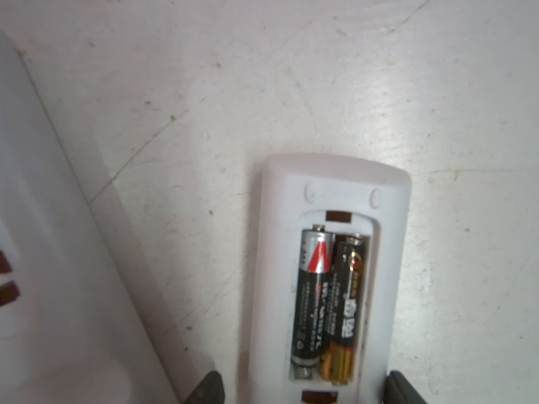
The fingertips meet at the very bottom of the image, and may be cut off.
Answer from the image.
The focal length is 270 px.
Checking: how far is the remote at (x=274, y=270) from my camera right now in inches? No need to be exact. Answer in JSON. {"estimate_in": 3}
